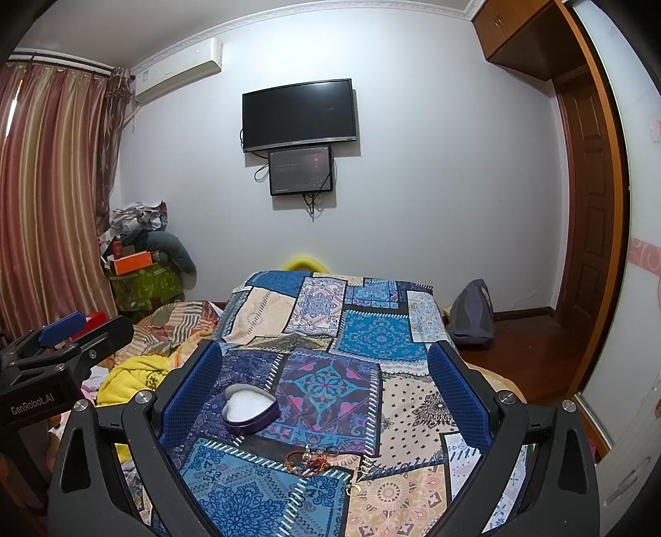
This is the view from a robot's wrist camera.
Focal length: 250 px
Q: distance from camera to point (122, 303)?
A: 57.7 inches.
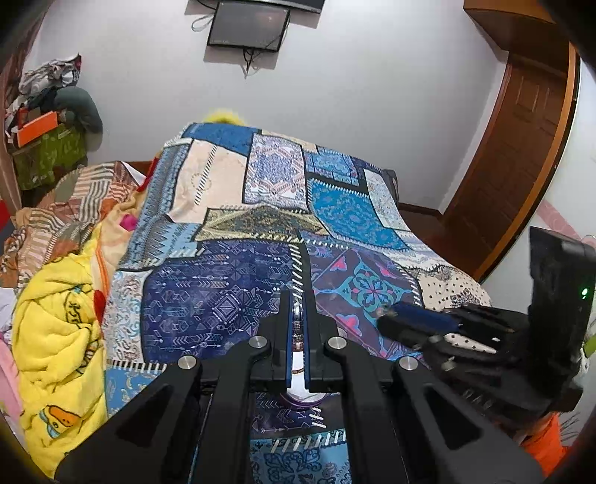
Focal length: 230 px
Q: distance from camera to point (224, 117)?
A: 46.1 inches.
